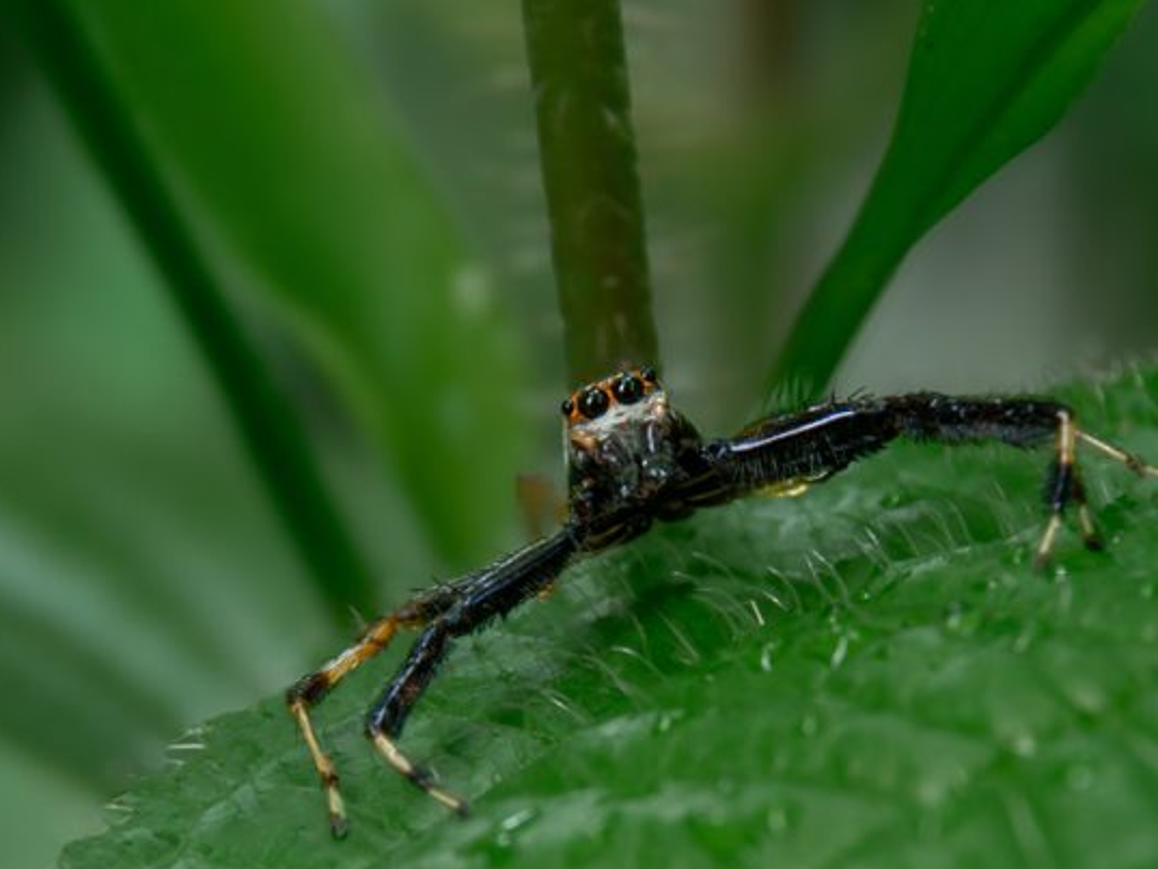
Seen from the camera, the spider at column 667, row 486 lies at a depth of 7 cm.
